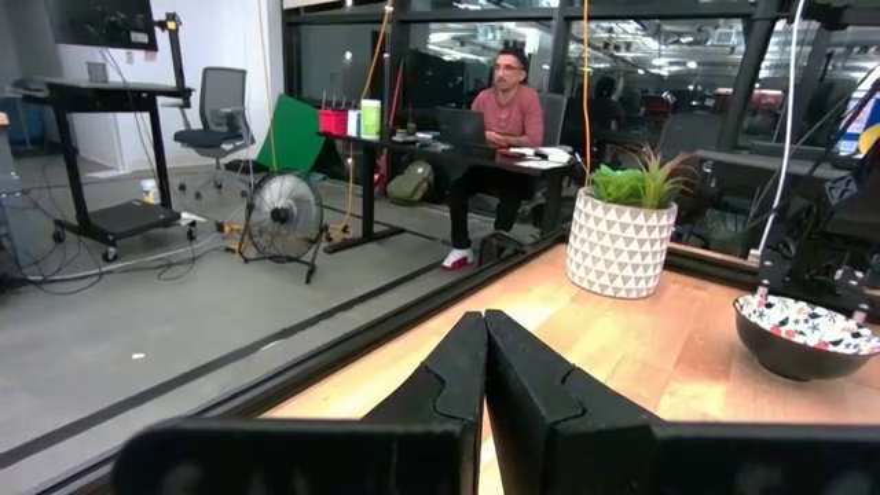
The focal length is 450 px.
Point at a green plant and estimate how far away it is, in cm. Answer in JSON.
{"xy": [646, 186], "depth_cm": 58.1}
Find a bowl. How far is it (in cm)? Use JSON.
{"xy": [802, 325], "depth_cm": 48.4}
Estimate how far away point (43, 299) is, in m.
2.058
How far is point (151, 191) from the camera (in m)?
3.088
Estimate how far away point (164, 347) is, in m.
1.783
